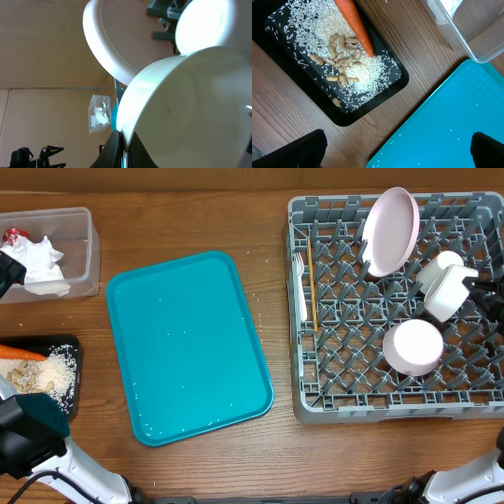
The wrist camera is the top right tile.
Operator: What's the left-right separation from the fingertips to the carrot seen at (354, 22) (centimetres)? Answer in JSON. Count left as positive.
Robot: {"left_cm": 8.3}
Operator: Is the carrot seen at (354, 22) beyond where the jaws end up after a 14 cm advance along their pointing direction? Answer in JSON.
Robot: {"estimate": true}
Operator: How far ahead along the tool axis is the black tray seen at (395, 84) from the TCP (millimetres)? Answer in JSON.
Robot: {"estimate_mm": 240}
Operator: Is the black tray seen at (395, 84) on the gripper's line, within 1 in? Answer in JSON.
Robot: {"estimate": false}
